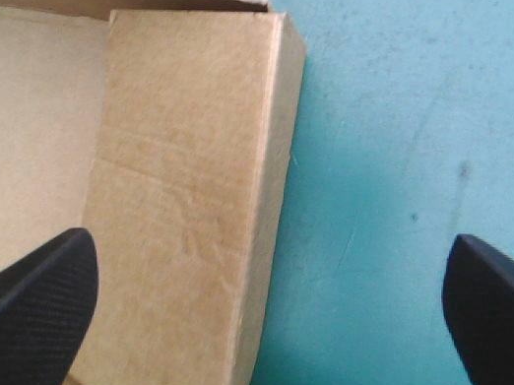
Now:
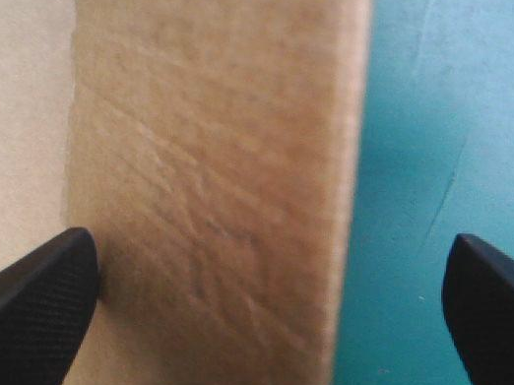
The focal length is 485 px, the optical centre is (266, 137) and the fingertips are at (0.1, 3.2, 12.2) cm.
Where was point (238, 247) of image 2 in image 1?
[210, 224]
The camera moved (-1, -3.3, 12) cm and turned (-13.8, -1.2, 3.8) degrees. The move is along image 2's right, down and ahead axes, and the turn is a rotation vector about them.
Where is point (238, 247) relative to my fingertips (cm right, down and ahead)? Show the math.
In image 1: (210, 224)
Lens distortion: small
Without the rotation = (210, 224) rotated by (13.8, 1.2, -3.8) degrees = (223, 109)
Disparity in y = 109 - 247 = -138 px
Pixels from centre = 109 - 137 = -28 px
Depth = (focal length * move down - pixels from centre * move ahead) / disparity = (485 * (-3.3) - (-28) * 12) / (-138) = (-1600.5 - (-336)) / (-138) = -1264.5 / (-138) = 9.2 cm
Right of the camera = (x - centre x) * depth / focal length = (238 - 266) * 9.2 / 485 = -0.5 cm
Down from the camera = (y - centre y) * depth / focal length = (247 - 137) * 9.2 / 485 = 2.1 cm
Offset = (right, down, depth) - fingertips = (-0.5, 2.1, 9.2) - (0.1, 3.2, 12.2) = (-0.6, -1.1, -3.0) cm
Would closing now pinch that exact spot? no
